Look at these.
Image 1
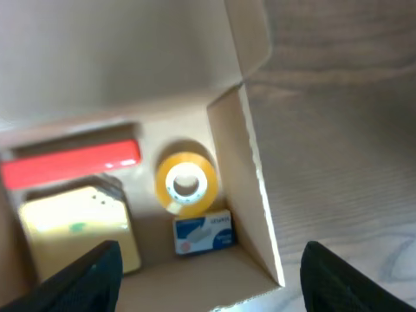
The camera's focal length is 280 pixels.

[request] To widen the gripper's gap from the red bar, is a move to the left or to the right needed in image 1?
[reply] right
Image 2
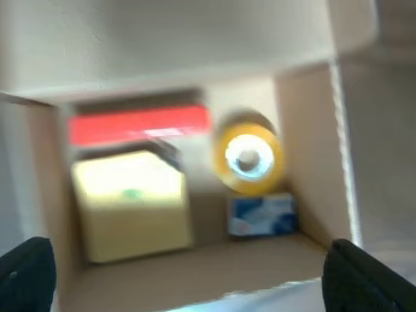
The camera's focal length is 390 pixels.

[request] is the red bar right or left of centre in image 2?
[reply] left
